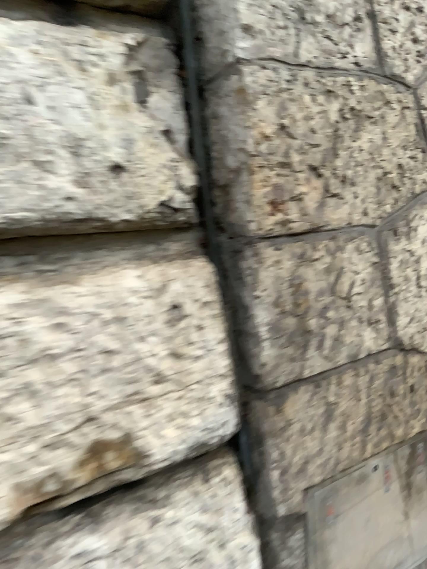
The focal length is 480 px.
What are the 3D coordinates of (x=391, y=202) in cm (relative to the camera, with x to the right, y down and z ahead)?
(41, -18, 110)

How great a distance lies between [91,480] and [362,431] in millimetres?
632

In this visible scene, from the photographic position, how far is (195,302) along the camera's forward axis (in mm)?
895

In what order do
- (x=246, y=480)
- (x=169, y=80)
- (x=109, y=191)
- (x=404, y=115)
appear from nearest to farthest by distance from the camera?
(x=109, y=191) < (x=169, y=80) < (x=246, y=480) < (x=404, y=115)

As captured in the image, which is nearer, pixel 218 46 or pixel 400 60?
pixel 218 46

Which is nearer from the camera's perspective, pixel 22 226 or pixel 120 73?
pixel 22 226

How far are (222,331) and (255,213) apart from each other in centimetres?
24

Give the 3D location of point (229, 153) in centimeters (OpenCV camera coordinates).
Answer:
(3, -23, 89)

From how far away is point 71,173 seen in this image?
78cm

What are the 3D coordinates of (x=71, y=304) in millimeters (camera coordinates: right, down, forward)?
(-229, 42, 771)

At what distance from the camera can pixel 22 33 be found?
0.76 metres

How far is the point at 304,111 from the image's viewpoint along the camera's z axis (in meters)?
0.94

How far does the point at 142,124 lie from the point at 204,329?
0.39 meters

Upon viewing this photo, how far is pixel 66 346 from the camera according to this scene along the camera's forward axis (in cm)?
76

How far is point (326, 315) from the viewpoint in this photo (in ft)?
3.34

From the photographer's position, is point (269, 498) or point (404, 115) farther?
point (404, 115)

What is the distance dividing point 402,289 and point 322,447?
42 cm

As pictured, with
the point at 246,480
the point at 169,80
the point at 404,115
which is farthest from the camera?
the point at 404,115

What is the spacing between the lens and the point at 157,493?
35.3 inches

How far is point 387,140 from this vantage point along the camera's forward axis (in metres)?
1.08

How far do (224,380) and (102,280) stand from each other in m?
0.31

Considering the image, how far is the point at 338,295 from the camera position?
103 centimetres

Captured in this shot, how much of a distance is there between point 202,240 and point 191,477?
47cm
